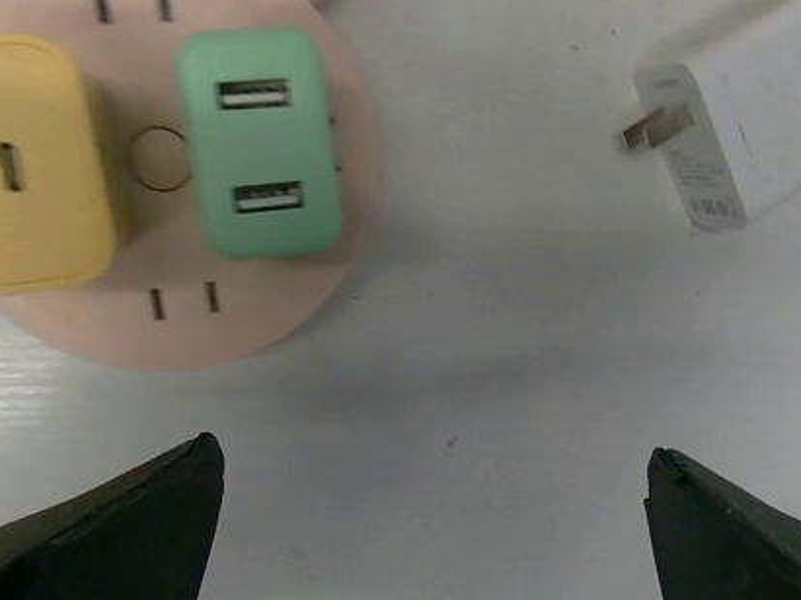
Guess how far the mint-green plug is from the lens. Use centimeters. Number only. 14
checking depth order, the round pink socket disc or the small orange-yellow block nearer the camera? small orange-yellow block
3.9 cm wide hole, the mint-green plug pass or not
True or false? true
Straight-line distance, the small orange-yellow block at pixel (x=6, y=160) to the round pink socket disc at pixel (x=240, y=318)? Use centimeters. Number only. 7
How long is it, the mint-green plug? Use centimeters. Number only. 4
